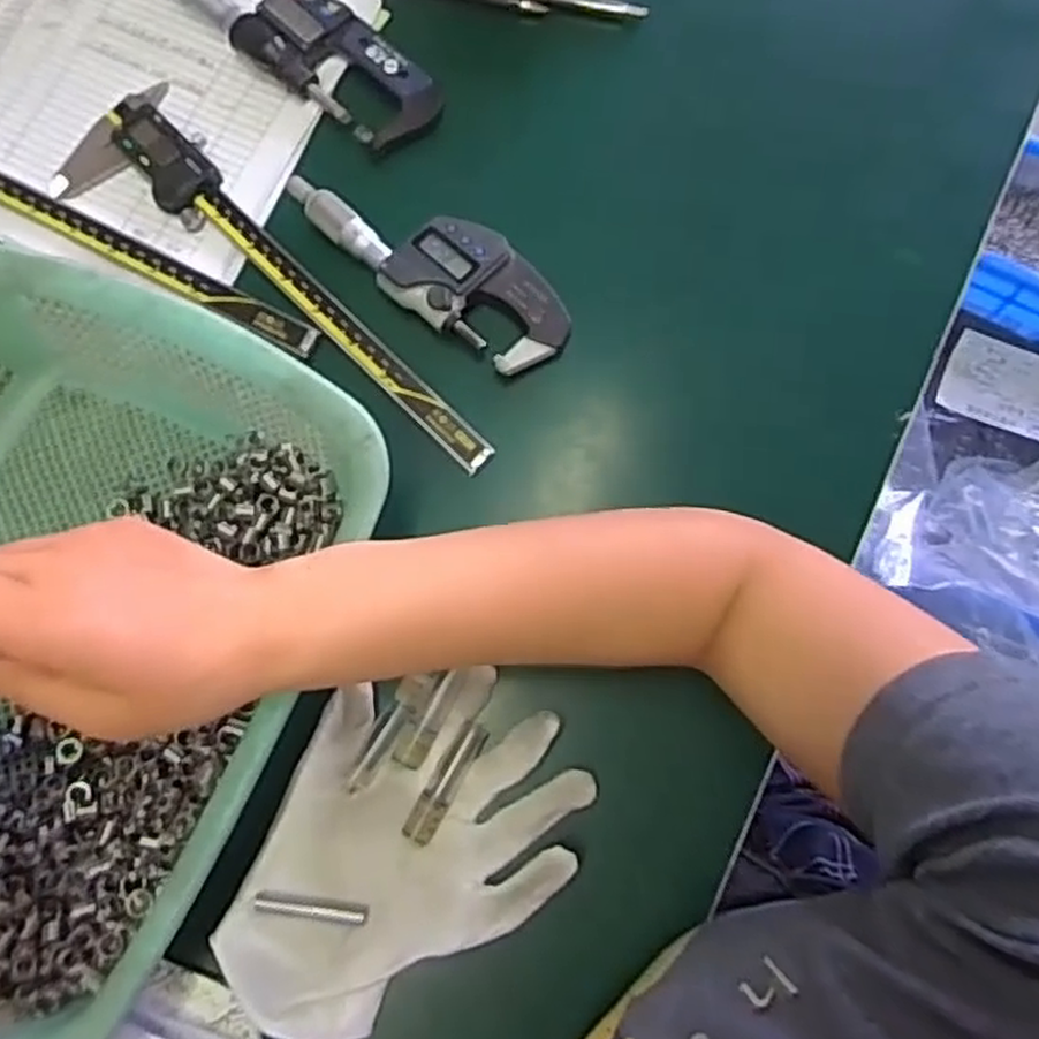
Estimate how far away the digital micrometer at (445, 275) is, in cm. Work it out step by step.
Endpoints: (292, 175), (555, 354)
True span ≈ 16.3 cm
Span in the image = √((555 − 292)² + (354 − 175)²) = 318 px
Focal length ≈ 900 px
Distance from the camera = focal length × true span ÷ span in the image = 900 × 16.3 ÷ 318 = 46.1 cm
